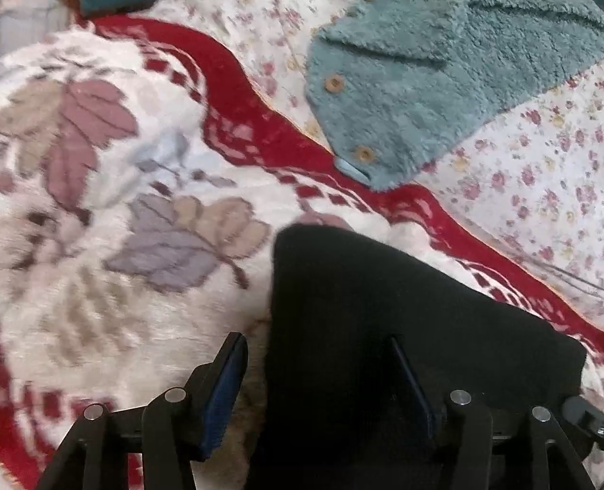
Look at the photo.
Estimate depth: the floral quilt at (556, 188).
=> approximately 34.9 cm
